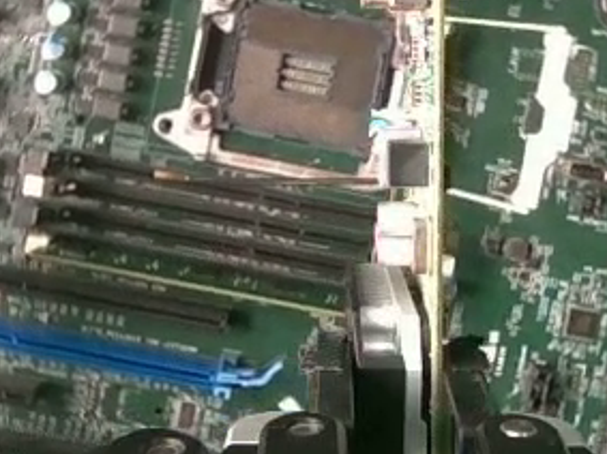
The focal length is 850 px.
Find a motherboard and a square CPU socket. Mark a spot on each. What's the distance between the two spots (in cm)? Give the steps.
Motherboard: pixel (159, 108), depth ≈ 31.7 cm
Square CPU socket: pixel (301, 76), depth ≈ 31.6 cm
Offset in the image plane ≈ 5.4 cm
Depth offset = 31.7 - 31.6 = 0.1 cm
Total distance = √(offset in the image plane² + depth offset²) = √(5.4² + 0.1²) = 5.4 cm
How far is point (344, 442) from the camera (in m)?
0.105
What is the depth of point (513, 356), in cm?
32.1
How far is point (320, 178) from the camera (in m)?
0.315
